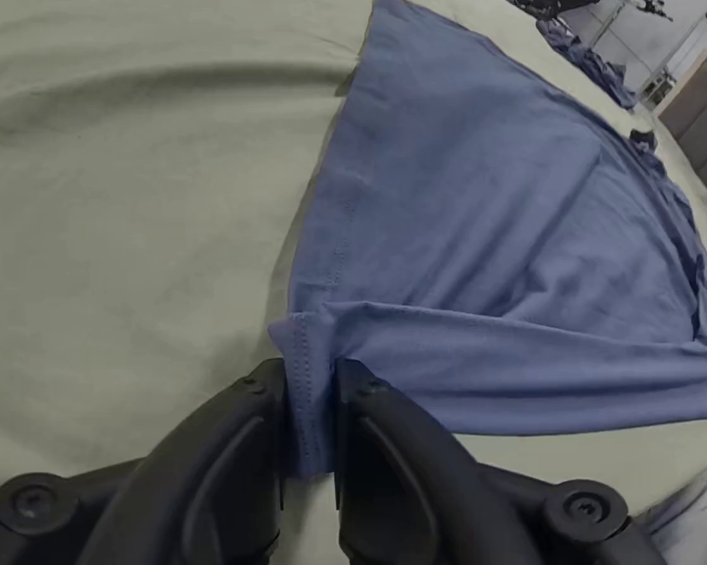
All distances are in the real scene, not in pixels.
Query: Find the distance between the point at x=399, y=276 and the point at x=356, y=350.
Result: Estimated: 4 cm.
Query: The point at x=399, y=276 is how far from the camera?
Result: Depth: 15 cm.
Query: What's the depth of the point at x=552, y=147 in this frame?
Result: Close to 25 cm.
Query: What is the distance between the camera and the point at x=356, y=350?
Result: It's 13 cm away.
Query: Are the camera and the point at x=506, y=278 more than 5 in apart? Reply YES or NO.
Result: YES.
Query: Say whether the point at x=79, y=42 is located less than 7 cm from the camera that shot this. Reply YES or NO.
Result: NO.
